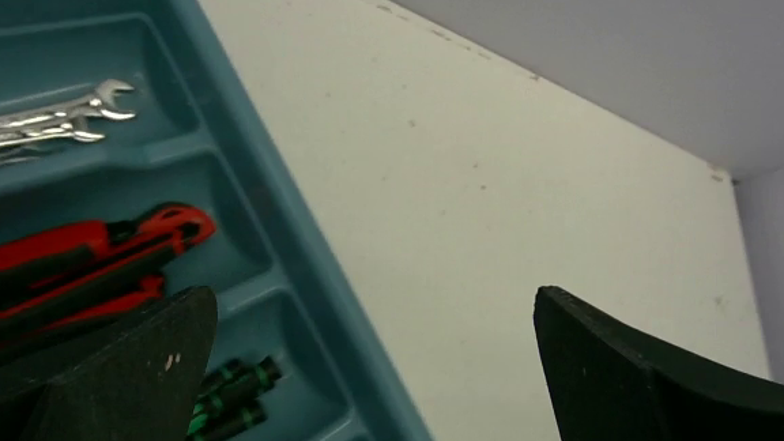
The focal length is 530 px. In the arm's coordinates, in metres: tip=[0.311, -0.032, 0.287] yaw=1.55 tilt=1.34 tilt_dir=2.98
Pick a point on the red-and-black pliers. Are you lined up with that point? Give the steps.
Red-and-black pliers: pixel (59, 282)
Going straight down, the gripper lands at: (185, 404)
Offset right in the picture: about -0.093 m
Offset up in the picture: about 0.062 m
Picture right, in the arm's axes = (cos(yaw), sin(yaw)) = (cos(1.55), sin(1.55)) = (0.021, 1.000)
Picture up, in the arm's axes = (-sin(yaw), cos(yaw)) = (-1.000, 0.021)
Move = offset right * picture right + offset up * picture up = -0.093 * (0.021, 1.000) + 0.062 * (-1.000, 0.021) = (-0.064, -0.092) m
Target = tip + move = (0.311, -0.032) + (-0.064, -0.092) = (0.247, -0.124) m
Length of the move = sqrt((-0.064)^2 + (-0.092)^2) = 0.112 m
Lined up (within 0.02 m)? 0.112 >= 0.02, so no
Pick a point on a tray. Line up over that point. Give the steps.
Tray: pixel (46, 26)
Going straight down, the gripper lands at: (185, 404)
Offset right in the picture: about -0.139 m
Offset up in the picture: about 0.237 m
Picture right, in the arm's axes = (cos(yaw), sin(yaw)) = (cos(1.55), sin(1.55)) = (0.021, 1.000)
Picture up, in the arm's axes = (-sin(yaw), cos(yaw)) = (-1.000, 0.021)
Move = offset right * picture right + offset up * picture up = -0.139 * (0.021, 1.000) + 0.237 * (-1.000, 0.021) = (-0.240, -0.134) m
Target = tip + move = (0.311, -0.032) + (-0.240, -0.134) = (0.071, -0.166) m
Length of the move = sqrt((-0.240)^2 + (-0.134)^2) = 0.275 m
Already lined up (within 0.02 m)? 0.275 >= 0.02, so no
